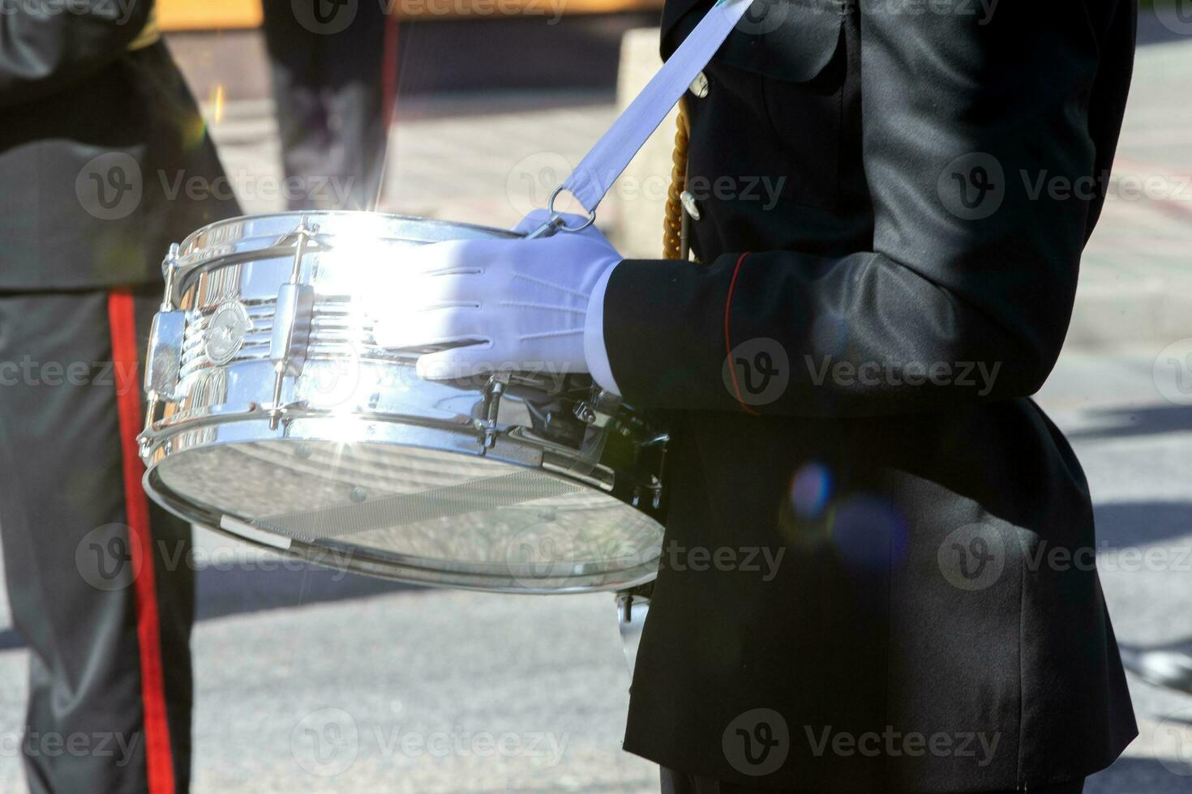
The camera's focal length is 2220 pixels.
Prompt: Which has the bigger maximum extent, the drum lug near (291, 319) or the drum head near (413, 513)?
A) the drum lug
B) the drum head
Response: B

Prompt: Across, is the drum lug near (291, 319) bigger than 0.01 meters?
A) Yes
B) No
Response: A

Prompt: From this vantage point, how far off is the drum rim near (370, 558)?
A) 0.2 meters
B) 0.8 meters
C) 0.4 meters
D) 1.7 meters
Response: D

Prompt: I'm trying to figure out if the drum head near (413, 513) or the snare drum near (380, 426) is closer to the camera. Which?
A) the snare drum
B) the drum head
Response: A

